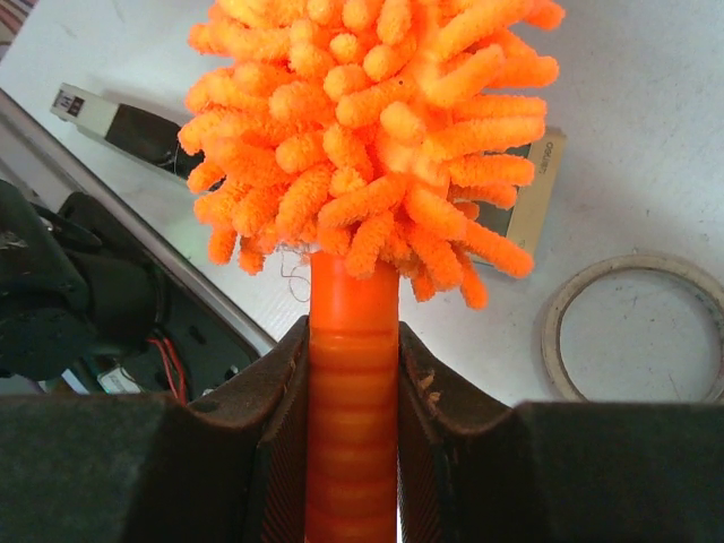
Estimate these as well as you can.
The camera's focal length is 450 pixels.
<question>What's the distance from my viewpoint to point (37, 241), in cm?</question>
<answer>Maybe 20.1 centimetres.</answer>
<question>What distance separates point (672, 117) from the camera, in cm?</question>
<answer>It's about 23.5 centimetres away.</answer>
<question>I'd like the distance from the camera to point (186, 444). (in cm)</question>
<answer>4.2 centimetres from the camera.</answer>
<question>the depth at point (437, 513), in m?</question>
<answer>The camera is 0.064 metres from point (437, 513).</answer>
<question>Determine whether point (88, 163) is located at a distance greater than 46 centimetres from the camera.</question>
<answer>no</answer>
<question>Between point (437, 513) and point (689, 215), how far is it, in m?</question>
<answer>Around 0.238 metres.</answer>
